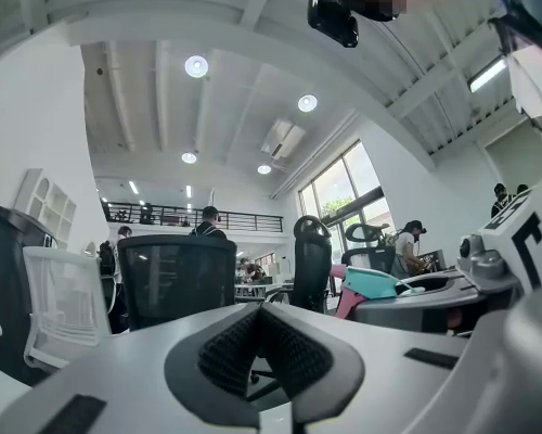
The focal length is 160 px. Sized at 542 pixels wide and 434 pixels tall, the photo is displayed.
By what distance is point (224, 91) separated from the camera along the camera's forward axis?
3.784m

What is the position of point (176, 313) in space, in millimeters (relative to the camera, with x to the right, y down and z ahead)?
(-370, 383, 529)

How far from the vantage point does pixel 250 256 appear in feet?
20.991

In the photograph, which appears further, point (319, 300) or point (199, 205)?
point (199, 205)

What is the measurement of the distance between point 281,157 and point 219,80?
3115 mm

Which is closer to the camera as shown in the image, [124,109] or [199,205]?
[124,109]

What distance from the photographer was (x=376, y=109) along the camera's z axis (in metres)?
1.441

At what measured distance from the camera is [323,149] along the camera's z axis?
4.480 metres

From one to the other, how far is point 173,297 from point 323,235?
2.672 ft

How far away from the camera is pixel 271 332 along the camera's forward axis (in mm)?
92

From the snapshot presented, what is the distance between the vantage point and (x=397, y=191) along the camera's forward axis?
3.070 m

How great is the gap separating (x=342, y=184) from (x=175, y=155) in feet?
19.578

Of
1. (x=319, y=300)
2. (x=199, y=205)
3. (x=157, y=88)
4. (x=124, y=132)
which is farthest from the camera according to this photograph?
(x=199, y=205)

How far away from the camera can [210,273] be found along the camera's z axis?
570 mm

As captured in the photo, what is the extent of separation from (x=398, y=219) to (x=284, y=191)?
4.063 metres

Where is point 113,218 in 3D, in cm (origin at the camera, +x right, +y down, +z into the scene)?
(-540.0, 2.7, 420.5)

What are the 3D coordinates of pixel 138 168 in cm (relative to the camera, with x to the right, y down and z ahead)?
(-480.7, -181.4, 478.1)

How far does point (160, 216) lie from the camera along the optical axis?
472.3 cm

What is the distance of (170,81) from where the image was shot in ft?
10.978

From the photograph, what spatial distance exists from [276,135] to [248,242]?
3526 millimetres

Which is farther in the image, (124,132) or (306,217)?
(124,132)

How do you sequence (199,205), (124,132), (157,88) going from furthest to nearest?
(199,205) > (124,132) > (157,88)

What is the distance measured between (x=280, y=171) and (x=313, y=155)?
2.019 m
